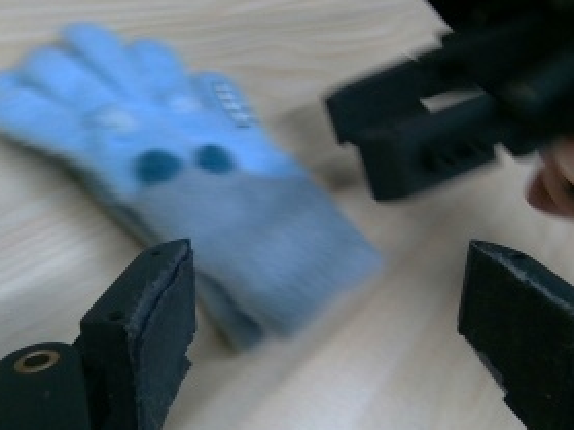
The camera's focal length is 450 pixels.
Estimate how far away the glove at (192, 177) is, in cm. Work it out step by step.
Actual span ≈ 13.4 cm
Opposite edges: (46, 45), (330, 301)
Span in pixels = √((330 − 46)² + (301 − 45)²) = 382 px
Distance = focal length × actual span / span in pixels = 450 × 13.4 / 382 = 15.8 cm
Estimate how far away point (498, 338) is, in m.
0.087
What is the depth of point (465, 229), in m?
0.256
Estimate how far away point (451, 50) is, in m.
0.180
